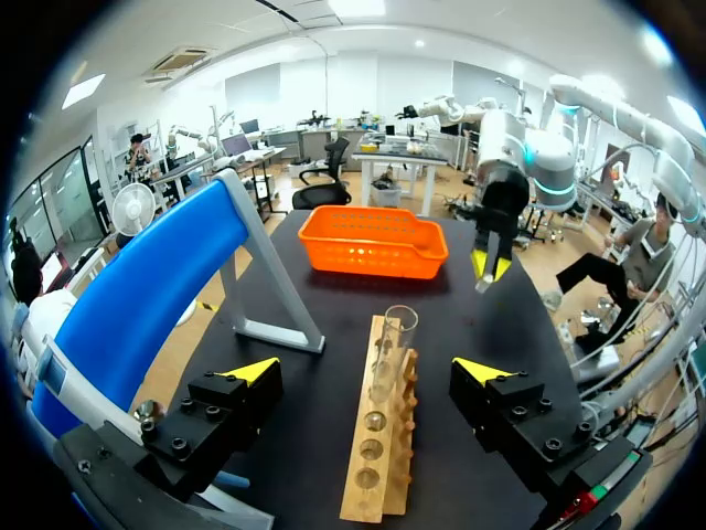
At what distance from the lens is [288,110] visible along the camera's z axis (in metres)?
4.10

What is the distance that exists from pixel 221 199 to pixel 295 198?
5.506 ft

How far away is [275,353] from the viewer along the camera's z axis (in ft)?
1.11

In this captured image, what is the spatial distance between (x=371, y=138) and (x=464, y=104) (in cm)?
339.2

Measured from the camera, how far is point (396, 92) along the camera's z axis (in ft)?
12.01

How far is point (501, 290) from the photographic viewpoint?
1.490 feet

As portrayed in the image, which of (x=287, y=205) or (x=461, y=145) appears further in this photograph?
(x=461, y=145)

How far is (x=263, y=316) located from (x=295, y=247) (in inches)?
8.54

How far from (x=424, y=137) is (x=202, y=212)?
12.121 ft

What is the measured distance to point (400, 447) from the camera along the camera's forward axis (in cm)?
22.3

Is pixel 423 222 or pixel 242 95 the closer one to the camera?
pixel 423 222

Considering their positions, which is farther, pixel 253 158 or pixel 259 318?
pixel 253 158

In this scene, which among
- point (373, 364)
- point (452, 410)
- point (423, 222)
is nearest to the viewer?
point (373, 364)

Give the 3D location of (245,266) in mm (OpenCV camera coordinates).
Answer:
(-959, -78, 1727)

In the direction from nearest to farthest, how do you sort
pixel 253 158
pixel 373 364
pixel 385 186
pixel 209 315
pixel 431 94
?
pixel 373 364 → pixel 209 315 → pixel 253 158 → pixel 385 186 → pixel 431 94

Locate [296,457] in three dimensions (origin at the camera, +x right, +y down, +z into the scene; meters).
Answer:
(-0.085, 0.228, 0.221)

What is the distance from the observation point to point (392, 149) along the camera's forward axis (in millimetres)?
1578

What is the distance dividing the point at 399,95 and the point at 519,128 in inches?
189.61

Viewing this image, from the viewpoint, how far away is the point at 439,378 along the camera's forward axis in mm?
313

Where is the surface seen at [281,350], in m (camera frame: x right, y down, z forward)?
(-0.131, 0.119, 0.346)

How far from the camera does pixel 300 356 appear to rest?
0.34 metres

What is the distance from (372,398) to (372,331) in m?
0.09

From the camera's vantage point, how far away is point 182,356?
3.686ft
